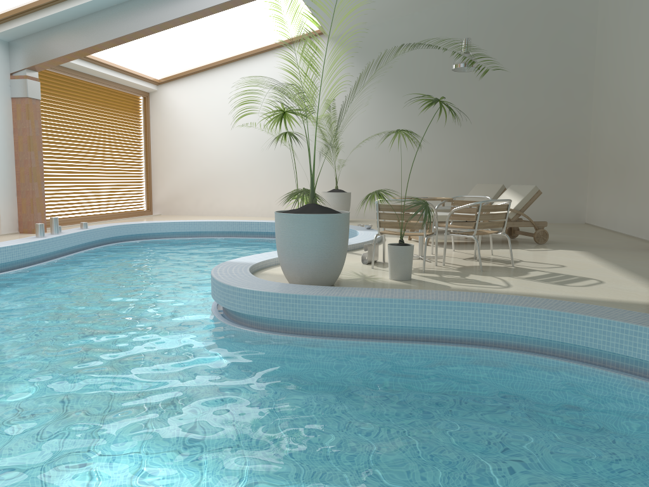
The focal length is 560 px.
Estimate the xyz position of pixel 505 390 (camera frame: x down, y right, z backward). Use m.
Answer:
(0.84, 1.03, -3.20)

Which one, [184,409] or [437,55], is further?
[437,55]

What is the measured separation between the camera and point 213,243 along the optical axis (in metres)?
10.3

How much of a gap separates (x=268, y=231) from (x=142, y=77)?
4981 mm

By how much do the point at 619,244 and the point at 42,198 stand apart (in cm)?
917

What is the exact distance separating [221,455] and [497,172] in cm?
1124

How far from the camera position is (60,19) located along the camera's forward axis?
8.60m

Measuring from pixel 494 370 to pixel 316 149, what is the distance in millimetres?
10201

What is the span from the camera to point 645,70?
9019mm

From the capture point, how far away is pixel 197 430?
105 inches

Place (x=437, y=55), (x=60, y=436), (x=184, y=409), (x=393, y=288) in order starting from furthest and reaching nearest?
(x=437, y=55), (x=393, y=288), (x=184, y=409), (x=60, y=436)

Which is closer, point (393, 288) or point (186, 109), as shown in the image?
point (393, 288)

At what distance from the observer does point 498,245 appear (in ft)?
26.4

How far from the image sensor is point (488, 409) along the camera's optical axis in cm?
294

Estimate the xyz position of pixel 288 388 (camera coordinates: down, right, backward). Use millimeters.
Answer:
(827, -208, -3211)

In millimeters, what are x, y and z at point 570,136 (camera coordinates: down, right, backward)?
(-2308, 5307, -12145)

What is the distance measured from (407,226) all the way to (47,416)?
3889 mm

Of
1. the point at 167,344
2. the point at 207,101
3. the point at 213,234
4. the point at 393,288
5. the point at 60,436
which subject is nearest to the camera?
the point at 60,436

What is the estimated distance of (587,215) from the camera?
1211 cm

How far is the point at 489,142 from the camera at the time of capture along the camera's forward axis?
40.9 feet

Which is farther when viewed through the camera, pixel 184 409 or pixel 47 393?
pixel 47 393

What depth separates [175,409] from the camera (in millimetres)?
2909

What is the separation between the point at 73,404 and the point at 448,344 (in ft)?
8.15
